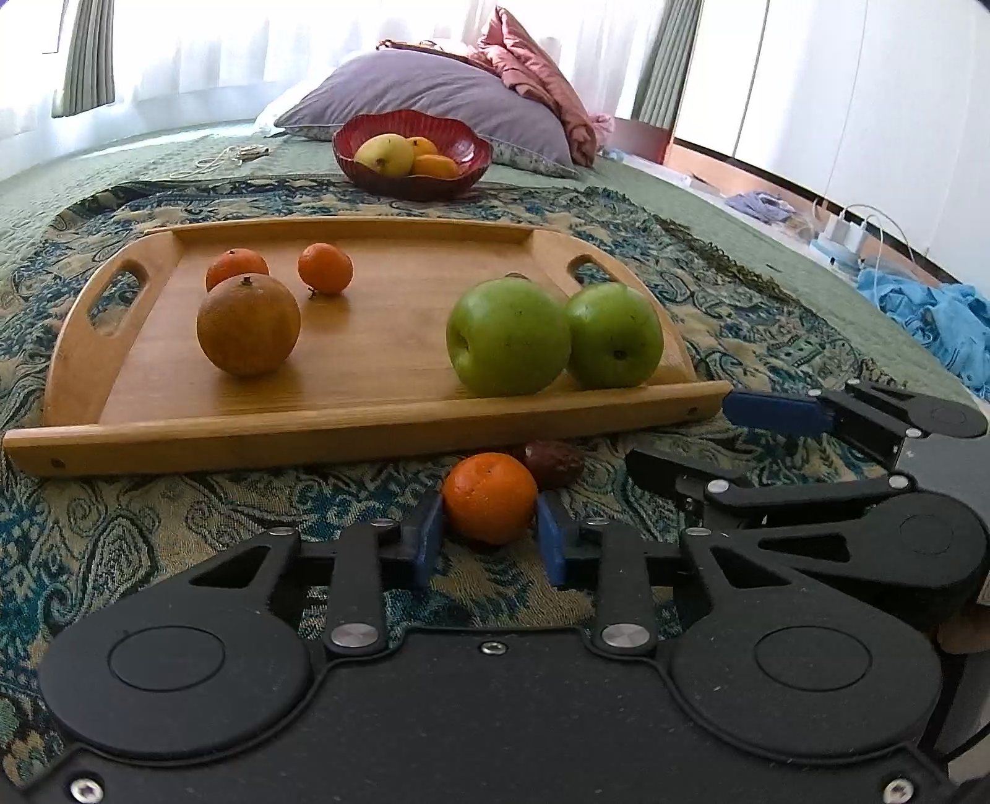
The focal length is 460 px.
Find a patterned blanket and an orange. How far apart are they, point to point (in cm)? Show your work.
Patterned blanket: at (771, 347), depth ≈ 36.4 cm
Orange: at (489, 492), depth ≈ 14.4 cm
Gap in the image plane ≈ 26.5 cm
Depth gap = 36.4 - 14.4 = 22.0 cm
Total distance = √(gap in the image plane² + depth gap²) = √(26.5² + 22.0²) = 34.4 cm
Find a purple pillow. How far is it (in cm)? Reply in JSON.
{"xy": [524, 132], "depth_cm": 86.4}
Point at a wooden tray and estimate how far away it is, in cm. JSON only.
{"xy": [369, 383], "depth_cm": 21.9}
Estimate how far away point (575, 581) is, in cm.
9.8
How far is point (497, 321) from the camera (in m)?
0.20
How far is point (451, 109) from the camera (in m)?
0.84
